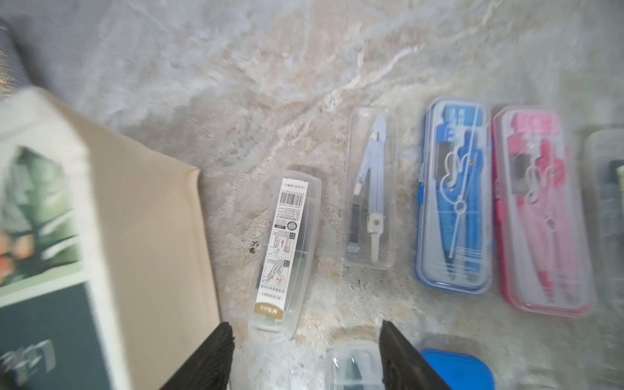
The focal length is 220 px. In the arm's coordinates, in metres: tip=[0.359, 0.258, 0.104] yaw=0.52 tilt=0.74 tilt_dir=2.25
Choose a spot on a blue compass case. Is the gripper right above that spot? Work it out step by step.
Blue compass case: pixel (454, 199)
Where the gripper would land: (320, 297)
Gap right in the image: about 0.112 m
Gap up in the image: about 0.075 m
Image right, in the arm's axes = (cos(yaw), sin(yaw)) = (cos(0.52), sin(0.52)) = (0.868, 0.497)
Image up, in the arm's axes = (-sin(yaw), cos(yaw)) = (-0.497, 0.868)
Move = gap right * image right + gap up * image up = 0.112 * (0.868, 0.497) + 0.075 * (-0.497, 0.868) = (0.060, 0.121) m
Target = tip + move = (0.359, 0.258) + (0.060, 0.121) = (0.419, 0.379) m
Distance to move = sqrt(0.060^2 + 0.121^2) = 0.135 m
Lined up (within 0.02 m)? 0.135 >= 0.02, so no
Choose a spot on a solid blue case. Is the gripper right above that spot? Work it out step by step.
Solid blue case: pixel (456, 368)
Where the gripper would land: (320, 297)
Gap right in the image: about 0.099 m
Gap up in the image: about -0.041 m
Image right, in the arm's axes = (cos(yaw), sin(yaw)) = (cos(0.52), sin(0.52)) = (0.868, 0.497)
Image up, in the arm's axes = (-sin(yaw), cos(yaw)) = (-0.497, 0.868)
Move = gap right * image right + gap up * image up = 0.099 * (0.868, 0.497) + (-0.041) * (-0.497, 0.868) = (0.106, 0.014) m
Target = tip + move = (0.359, 0.258) + (0.106, 0.014) = (0.465, 0.272) m
Distance to move = sqrt(0.106^2 + 0.014^2) = 0.107 m
Lined up (within 0.02 m)? 0.107 >= 0.02, so no
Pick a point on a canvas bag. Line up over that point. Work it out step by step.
Canvas bag: pixel (111, 219)
Where the gripper would land: (320, 297)
Gap right in the image: about -0.113 m
Gap up in the image: about 0.048 m
Image right, in the arm's axes = (cos(yaw), sin(yaw)) = (cos(0.52), sin(0.52)) = (0.868, 0.497)
Image up, in the arm's axes = (-sin(yaw), cos(yaw)) = (-0.497, 0.868)
Move = gap right * image right + gap up * image up = -0.113 * (0.868, 0.497) + 0.048 * (-0.497, 0.868) = (-0.122, -0.014) m
Target = tip + move = (0.359, 0.258) + (-0.122, -0.014) = (0.237, 0.244) m
Distance to move = sqrt((-0.122)^2 + (-0.014)^2) = 0.123 m
Lined up before the move (within 0.02 m)? 0.123 >= 0.02, so no
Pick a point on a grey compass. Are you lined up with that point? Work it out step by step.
Grey compass: pixel (373, 189)
Where the gripper would land: (320, 297)
Gap right in the image: about 0.050 m
Gap up in the image: about 0.090 m
Image right, in the arm's axes = (cos(yaw), sin(yaw)) = (cos(0.52), sin(0.52)) = (0.868, 0.497)
Image up, in the arm's axes = (-sin(yaw), cos(yaw)) = (-0.497, 0.868)
Move = gap right * image right + gap up * image up = 0.050 * (0.868, 0.497) + 0.090 * (-0.497, 0.868) = (-0.001, 0.103) m
Target = tip + move = (0.359, 0.258) + (-0.001, 0.103) = (0.358, 0.361) m
Distance to move = sqrt((-0.001)^2 + 0.103^2) = 0.103 m
Lined up (within 0.02 m)? 0.103 >= 0.02, so no
